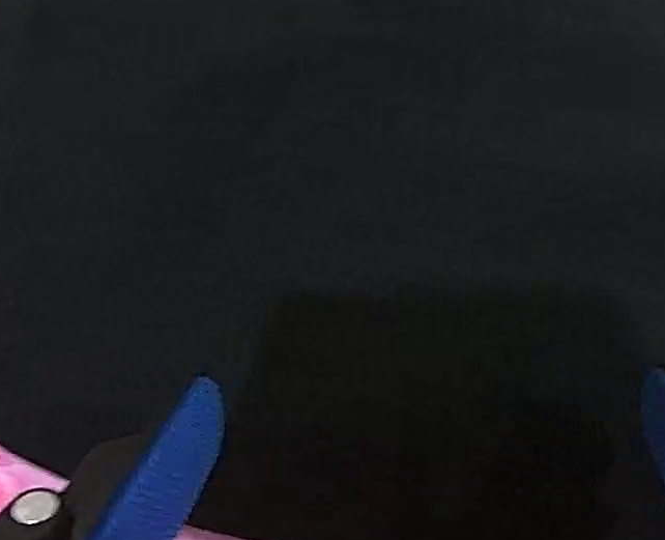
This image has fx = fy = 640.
Give me the direct distance from the surface at <272, 363> to the black pants at pixel <485, 190>. In m, please. Reply in plain English. Answer: 0.074 m
Looking at this photo, what's the depth of the black pants at pixel <485, 190> in m? Reply in plain English. Answer: The camera is 0.170 m from the black pants at pixel <485, 190>.
Find which of the surface at <272, 363> and the surface at <432, 487> lies farther from the camera. Reply in plain English. Answer: It would be the surface at <272, 363>.
